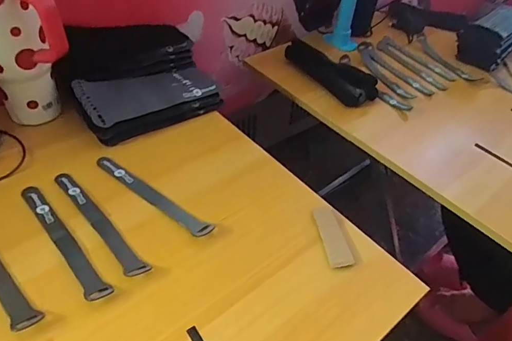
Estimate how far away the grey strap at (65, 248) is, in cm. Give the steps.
Opposite edges: (22, 190), (102, 297)
Physical span ≈ 14.7 cm
Span in pixels = √((102 − 22)² + (297 − 190)²) = 134 px
Focal length ≈ 400 px
Depth = focal length × physical span ÷ span in pixels = 400 × 14.7 ÷ 134 = 43.9 cm
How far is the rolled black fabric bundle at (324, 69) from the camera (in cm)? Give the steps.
Opposite edges: (284, 51), (377, 97)
Physical span ≈ 19.9 cm
Span in pixels = √((377 − 284)² + (97 − 51)²) = 104 px
Depth = focal length × physical span ÷ span in pixels = 400 × 19.9 ÷ 104 = 76.5 cm
